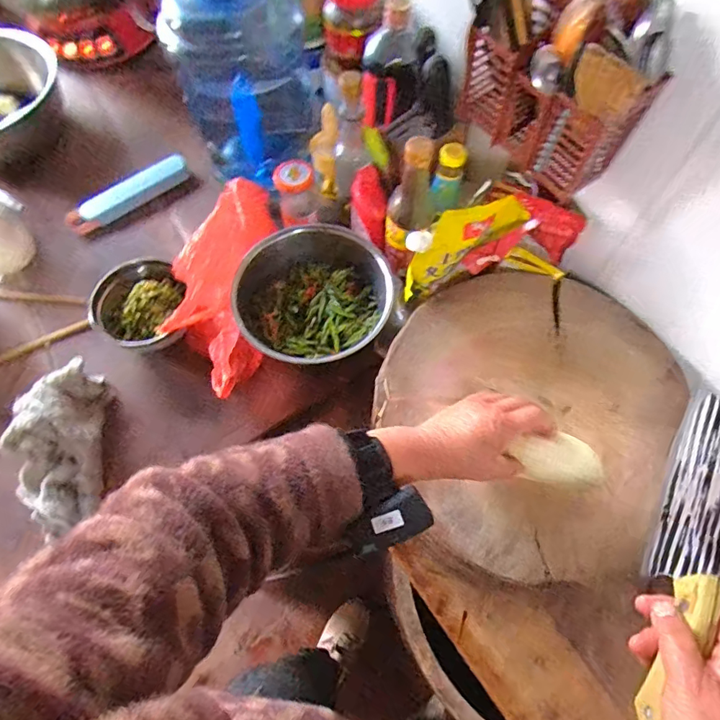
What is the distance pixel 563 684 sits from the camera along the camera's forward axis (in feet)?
1.70

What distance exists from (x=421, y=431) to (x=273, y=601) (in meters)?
0.93

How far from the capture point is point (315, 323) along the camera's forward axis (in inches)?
26.45

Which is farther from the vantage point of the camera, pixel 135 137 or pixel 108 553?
pixel 135 137

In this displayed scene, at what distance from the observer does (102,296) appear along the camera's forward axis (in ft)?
2.16

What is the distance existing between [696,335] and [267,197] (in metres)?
0.62

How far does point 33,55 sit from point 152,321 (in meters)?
0.57

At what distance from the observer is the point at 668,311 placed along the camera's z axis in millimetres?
570

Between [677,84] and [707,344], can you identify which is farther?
[707,344]

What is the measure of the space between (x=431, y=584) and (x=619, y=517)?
22.8 cm

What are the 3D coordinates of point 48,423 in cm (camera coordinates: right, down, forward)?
(-39.0, 8.0, 57.7)

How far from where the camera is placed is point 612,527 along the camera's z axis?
49.6cm

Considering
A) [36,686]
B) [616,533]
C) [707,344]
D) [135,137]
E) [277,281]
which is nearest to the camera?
[36,686]

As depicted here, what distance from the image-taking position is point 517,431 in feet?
1.36

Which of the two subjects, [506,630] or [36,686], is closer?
[36,686]

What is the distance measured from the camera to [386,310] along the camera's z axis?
24.53 inches

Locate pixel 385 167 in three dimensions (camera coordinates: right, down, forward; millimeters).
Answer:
(37, -274, 658)

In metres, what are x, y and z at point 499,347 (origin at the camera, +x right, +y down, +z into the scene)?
(0.174, -0.015, 0.578)

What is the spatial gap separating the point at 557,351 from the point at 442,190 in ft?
0.87

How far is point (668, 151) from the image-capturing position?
45.7 cm

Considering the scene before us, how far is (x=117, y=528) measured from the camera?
0.26 m

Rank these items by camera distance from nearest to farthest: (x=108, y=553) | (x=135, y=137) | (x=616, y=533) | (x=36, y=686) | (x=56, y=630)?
(x=36, y=686) → (x=56, y=630) → (x=108, y=553) → (x=616, y=533) → (x=135, y=137)

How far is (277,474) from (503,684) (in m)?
0.41
